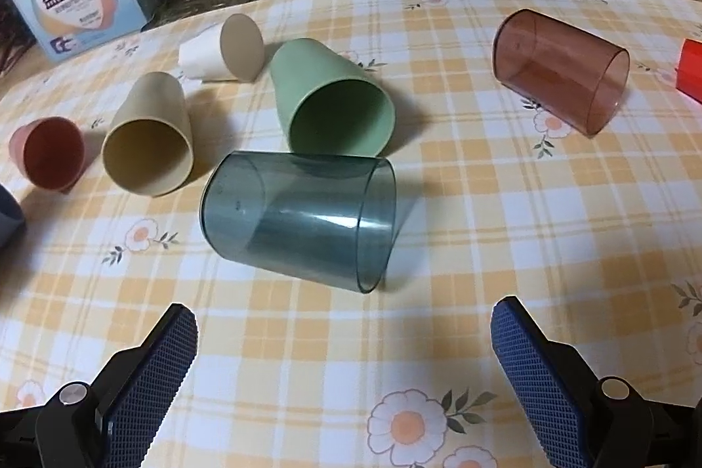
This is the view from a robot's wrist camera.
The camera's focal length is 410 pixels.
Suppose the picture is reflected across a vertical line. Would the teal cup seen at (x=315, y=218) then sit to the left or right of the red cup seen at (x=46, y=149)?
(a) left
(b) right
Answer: (a)
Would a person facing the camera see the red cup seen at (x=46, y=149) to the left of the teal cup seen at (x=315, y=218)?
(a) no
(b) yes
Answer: (a)
